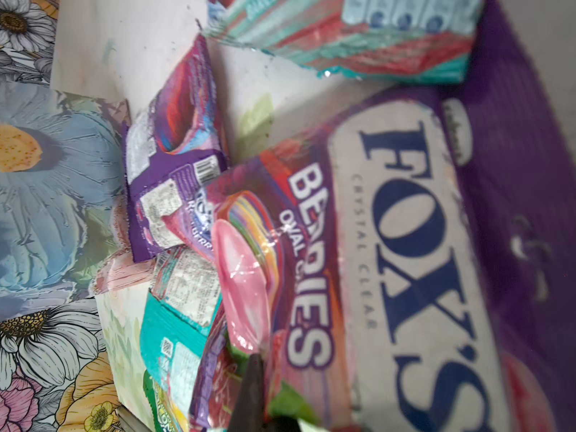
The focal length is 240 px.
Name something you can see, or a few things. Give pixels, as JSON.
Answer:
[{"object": "purple-magenta packet", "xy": [409, 243]}]

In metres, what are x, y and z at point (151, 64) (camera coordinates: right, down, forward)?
(-0.133, -0.136, 0.227)

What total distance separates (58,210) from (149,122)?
98 mm

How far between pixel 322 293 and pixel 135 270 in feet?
0.803

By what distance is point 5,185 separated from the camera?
0.150 meters

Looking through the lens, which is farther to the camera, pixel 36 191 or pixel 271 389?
pixel 36 191

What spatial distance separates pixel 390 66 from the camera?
0.300 ft

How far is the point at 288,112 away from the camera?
0.463 ft

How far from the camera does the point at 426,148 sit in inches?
2.85

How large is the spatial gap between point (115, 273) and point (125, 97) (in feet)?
0.628

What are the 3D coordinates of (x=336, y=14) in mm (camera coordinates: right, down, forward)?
(16, -66, 92)

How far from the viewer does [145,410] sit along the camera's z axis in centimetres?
37.8

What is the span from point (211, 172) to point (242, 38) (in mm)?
72

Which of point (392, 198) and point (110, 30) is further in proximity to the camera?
point (110, 30)

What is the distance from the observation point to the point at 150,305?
0.202 metres

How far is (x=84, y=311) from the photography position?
0.518 meters

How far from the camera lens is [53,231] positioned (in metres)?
0.170

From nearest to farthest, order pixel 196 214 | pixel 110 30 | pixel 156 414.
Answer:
pixel 196 214 < pixel 156 414 < pixel 110 30
